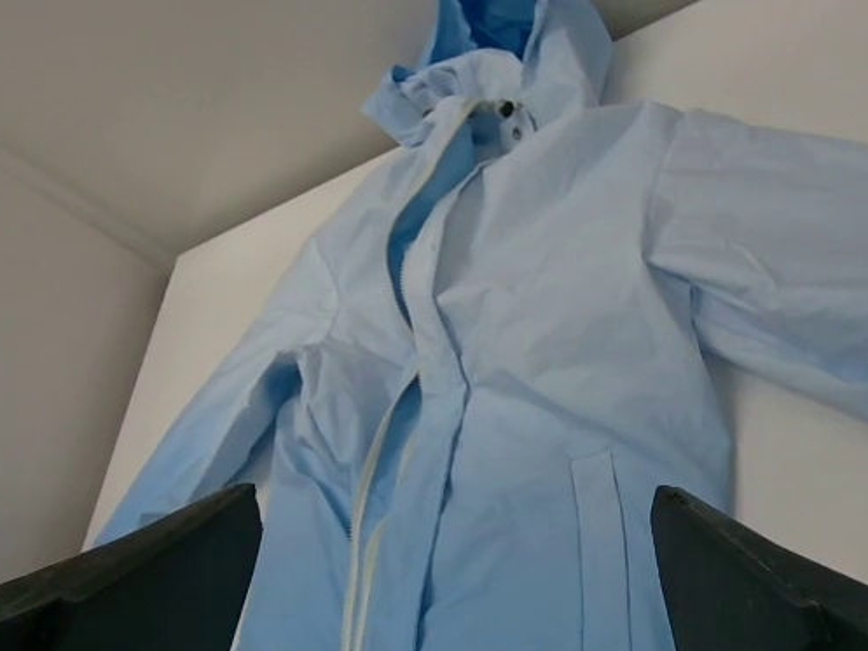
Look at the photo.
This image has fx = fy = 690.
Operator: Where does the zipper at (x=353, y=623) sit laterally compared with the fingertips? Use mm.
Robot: Left 92 mm
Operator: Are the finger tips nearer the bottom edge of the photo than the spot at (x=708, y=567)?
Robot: No
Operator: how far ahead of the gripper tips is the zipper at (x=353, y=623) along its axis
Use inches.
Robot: Around 5.2 in
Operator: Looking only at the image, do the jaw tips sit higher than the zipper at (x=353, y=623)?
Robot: Yes
